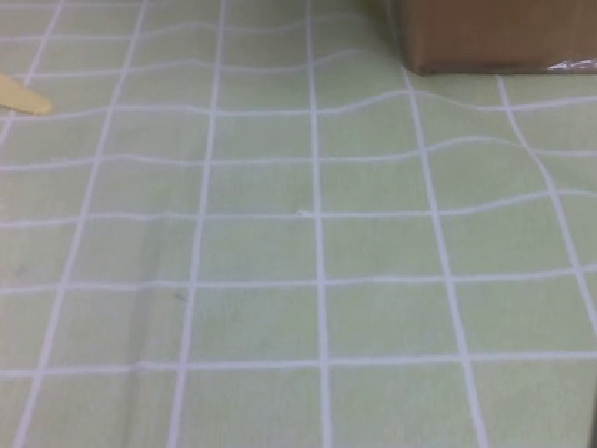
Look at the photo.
Work out how far the spot at pixel (42, 169) is from the camera's viewpoint.
Roughly 39.8 cm from the viewpoint.
i need the depth for the spot at pixel (269, 210)
Maybe 36.4 cm.
How far does the spot at pixel (136, 9) lie from the point of view of this shot?
Roughly 51.6 cm from the viewpoint.
The spot at pixel (419, 300) — depth?
I'd say 31.7 cm.
